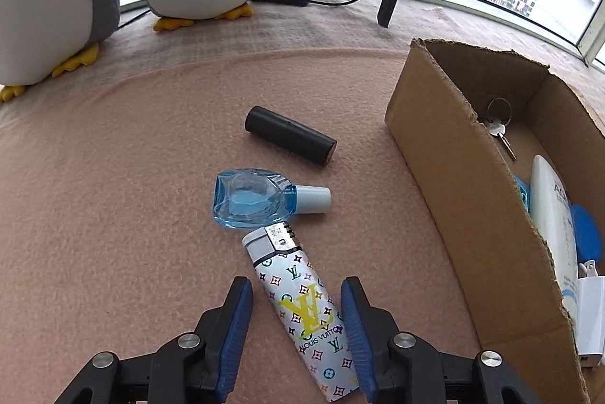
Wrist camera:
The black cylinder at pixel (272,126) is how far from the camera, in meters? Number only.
0.156

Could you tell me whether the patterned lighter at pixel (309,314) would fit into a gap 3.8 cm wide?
Yes.

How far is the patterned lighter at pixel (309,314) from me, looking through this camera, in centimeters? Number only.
10.9

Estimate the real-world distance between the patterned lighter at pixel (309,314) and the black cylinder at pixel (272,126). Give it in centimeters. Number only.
9.9

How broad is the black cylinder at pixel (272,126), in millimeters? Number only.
16

